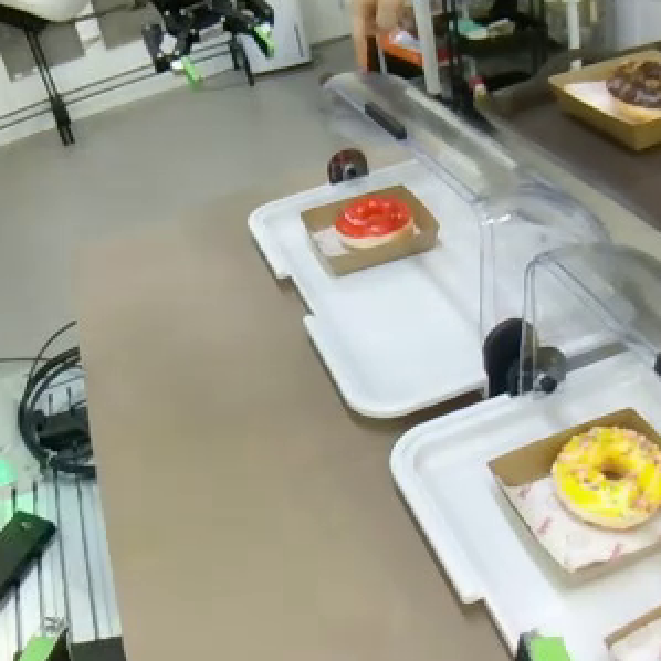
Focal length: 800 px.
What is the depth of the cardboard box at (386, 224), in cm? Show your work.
True size ≈ 14.7 cm
Edges: (313, 246), (427, 212)
Size in pixels = √((427 - 313)² + (246 - 212)²) = 119 px
Distance = focal length · true size / size in pixels = 800 · 14.7 / 119 = 98.8 cm
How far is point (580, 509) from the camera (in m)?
0.578
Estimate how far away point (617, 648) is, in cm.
49.4
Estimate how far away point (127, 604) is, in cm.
64.7
